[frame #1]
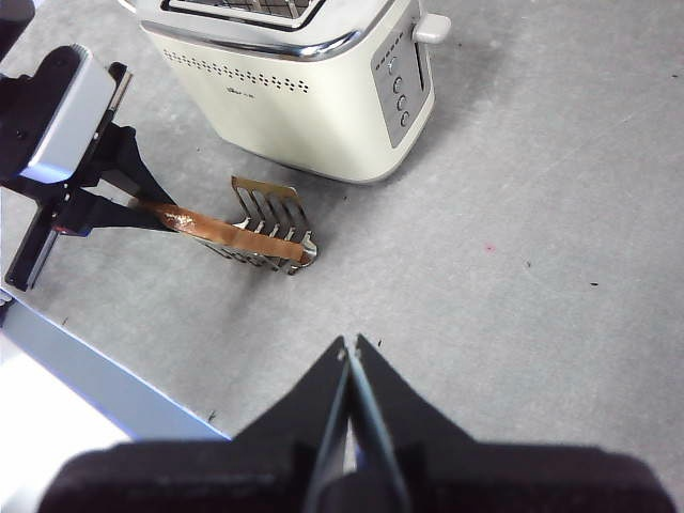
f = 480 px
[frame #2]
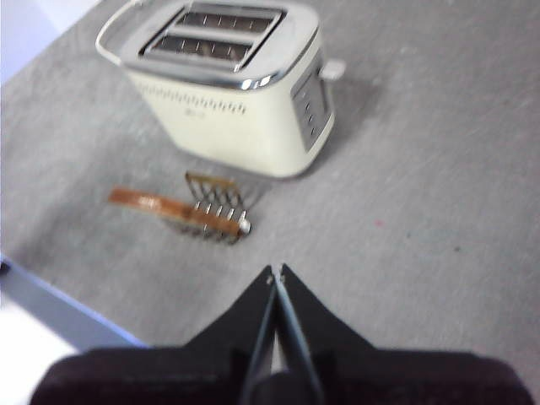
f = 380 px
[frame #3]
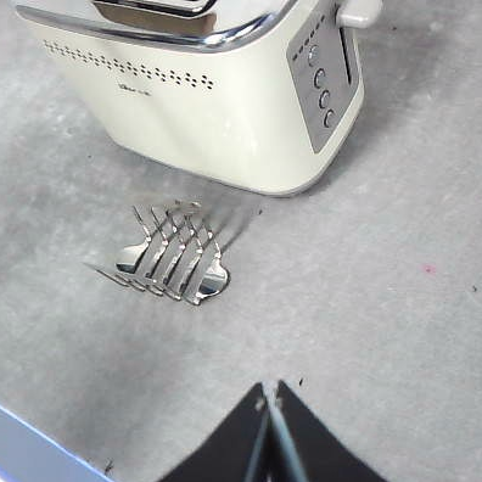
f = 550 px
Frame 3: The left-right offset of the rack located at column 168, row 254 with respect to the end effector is 0.09 meters to the left.
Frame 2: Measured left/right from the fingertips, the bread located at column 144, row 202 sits 0.14 meters to the left.
